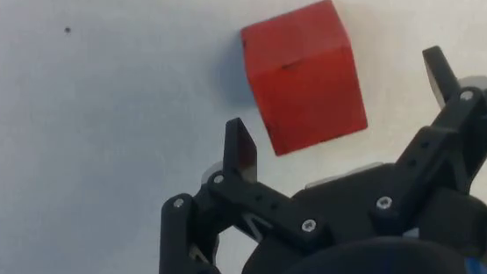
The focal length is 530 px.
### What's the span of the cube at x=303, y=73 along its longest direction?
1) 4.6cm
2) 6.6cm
2)

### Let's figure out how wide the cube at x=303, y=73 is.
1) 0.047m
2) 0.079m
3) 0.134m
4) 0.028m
1)

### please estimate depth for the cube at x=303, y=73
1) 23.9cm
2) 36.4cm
1)

